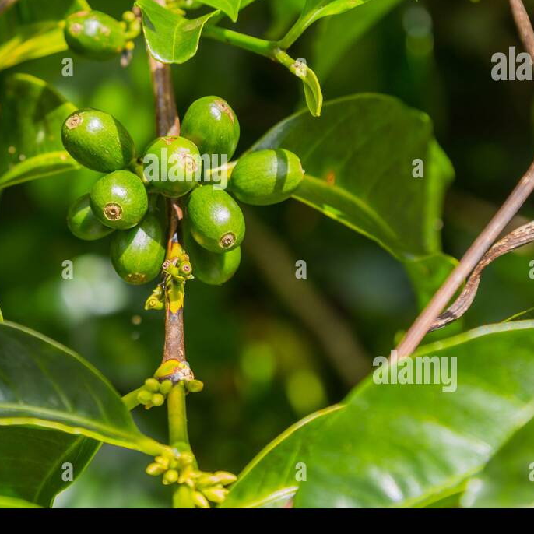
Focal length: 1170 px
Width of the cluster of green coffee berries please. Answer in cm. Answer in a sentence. In reality, the cluster of green coffee berries is 4.6 cm wide.
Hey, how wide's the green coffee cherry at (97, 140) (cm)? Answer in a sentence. To fit around the green coffee cherry at (97, 140), the fingers should spread 1.2 cm.
